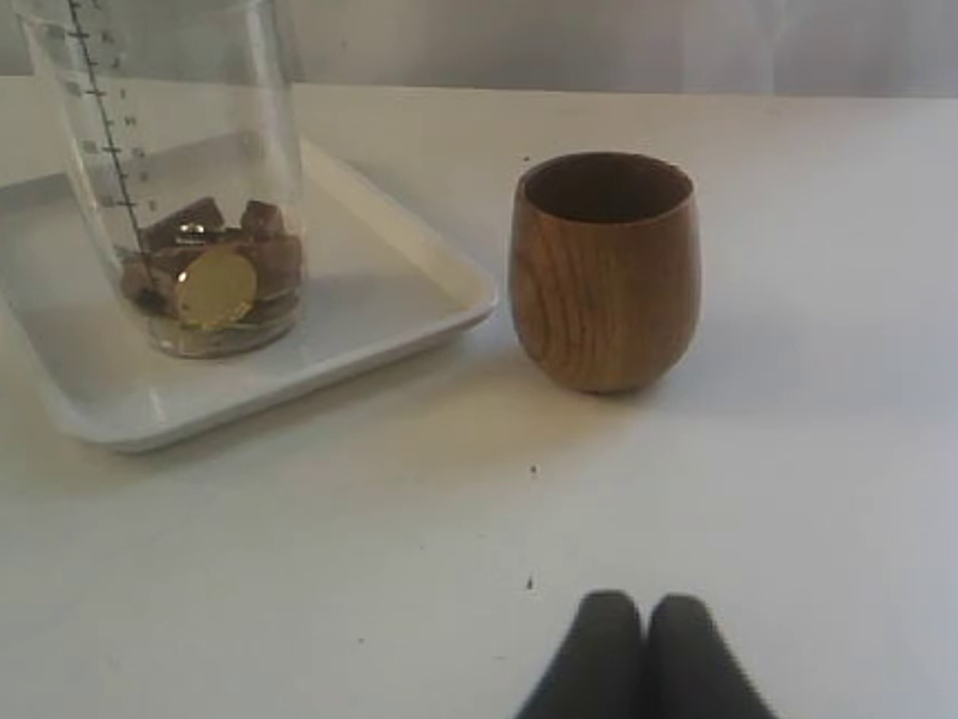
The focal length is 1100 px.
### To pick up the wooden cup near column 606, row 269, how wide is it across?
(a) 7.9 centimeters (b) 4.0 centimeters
a

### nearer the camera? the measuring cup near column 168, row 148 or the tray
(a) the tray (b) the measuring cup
b

